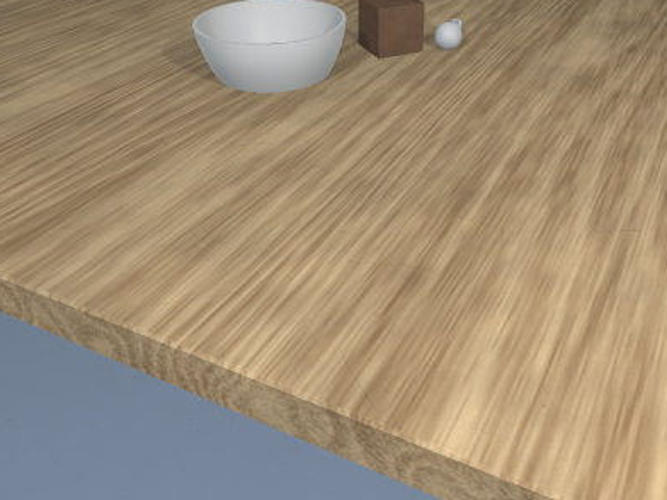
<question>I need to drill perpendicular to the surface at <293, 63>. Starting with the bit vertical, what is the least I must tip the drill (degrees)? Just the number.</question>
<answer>73</answer>
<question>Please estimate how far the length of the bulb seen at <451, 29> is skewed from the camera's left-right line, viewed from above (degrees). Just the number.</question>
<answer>69</answer>
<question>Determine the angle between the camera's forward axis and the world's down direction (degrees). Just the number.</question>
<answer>54</answer>
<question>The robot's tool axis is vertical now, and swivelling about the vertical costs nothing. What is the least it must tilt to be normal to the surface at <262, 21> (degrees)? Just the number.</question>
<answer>73</answer>
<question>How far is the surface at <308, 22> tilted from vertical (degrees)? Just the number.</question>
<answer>17</answer>
